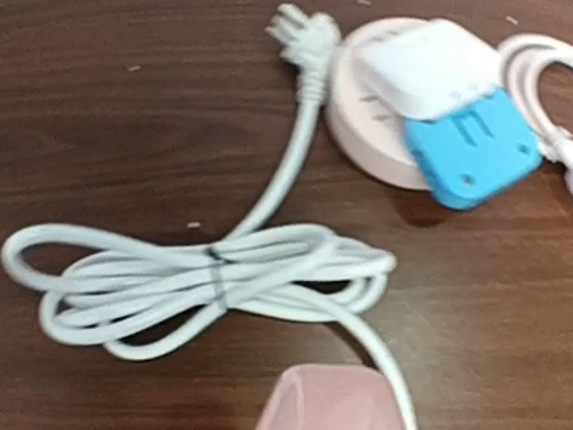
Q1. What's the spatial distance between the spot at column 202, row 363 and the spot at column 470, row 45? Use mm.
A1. 217 mm

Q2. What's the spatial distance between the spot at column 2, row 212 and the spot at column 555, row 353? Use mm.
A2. 326 mm

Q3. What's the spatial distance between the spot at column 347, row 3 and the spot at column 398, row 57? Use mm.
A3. 101 mm

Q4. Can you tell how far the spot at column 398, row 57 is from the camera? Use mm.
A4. 253 mm

